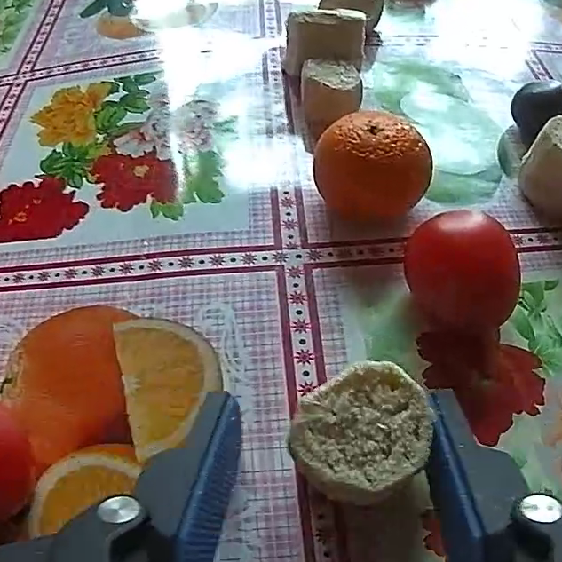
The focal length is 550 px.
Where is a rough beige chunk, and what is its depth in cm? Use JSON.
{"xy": [362, 432], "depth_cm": 10.0}
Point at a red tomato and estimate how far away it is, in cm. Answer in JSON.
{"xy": [461, 256], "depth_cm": 13.5}
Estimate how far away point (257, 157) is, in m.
0.191
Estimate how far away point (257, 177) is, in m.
0.185
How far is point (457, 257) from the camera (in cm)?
13.5
